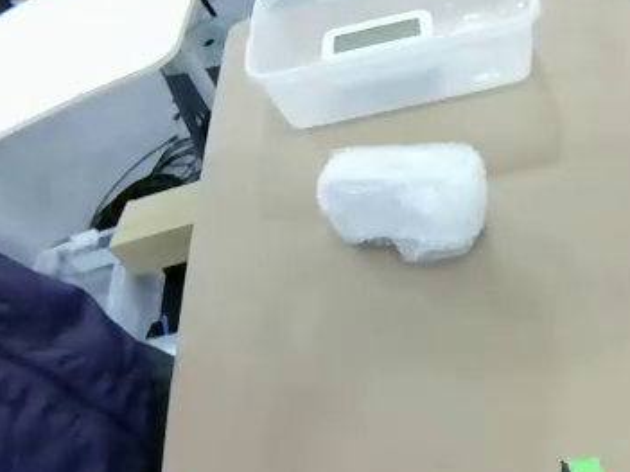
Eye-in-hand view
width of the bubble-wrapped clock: 104 millimeters
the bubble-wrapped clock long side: 155 millimeters
